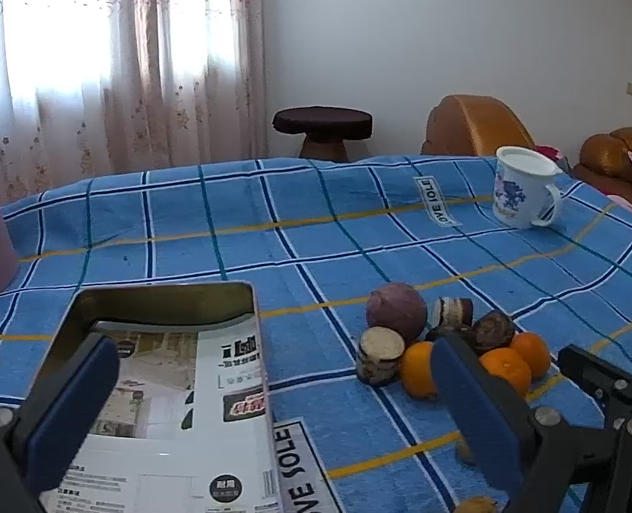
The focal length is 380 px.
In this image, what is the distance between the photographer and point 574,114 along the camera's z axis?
210.7 cm

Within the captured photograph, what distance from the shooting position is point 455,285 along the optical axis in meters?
0.36

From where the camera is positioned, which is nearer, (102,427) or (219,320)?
(102,427)

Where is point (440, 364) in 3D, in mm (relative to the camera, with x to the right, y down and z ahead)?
(38, 33, 106)

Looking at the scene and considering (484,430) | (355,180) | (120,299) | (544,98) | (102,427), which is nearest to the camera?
(484,430)

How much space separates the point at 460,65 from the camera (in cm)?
215.9

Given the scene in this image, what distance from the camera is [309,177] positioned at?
484 millimetres

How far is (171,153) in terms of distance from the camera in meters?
1.60

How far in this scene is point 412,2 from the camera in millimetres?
2011

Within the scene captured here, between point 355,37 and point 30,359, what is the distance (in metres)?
2.57

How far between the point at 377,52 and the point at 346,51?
0.705ft

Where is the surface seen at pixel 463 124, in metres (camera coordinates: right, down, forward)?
(0.618, -0.527, 1.386)

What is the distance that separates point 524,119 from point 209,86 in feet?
6.95

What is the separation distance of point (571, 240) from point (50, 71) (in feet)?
4.59

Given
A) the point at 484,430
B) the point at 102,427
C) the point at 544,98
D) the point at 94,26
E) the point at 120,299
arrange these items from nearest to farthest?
1. the point at 484,430
2. the point at 102,427
3. the point at 120,299
4. the point at 94,26
5. the point at 544,98

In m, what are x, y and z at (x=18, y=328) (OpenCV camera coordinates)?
(-0.274, 0.074, 0.264)

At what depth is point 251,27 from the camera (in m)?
2.05

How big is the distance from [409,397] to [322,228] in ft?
0.84

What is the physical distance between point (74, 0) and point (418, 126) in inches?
86.19

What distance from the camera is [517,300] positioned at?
1.103 feet

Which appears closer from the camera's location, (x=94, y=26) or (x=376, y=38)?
(x=94, y=26)

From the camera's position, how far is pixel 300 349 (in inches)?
11.32

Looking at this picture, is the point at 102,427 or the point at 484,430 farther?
the point at 102,427
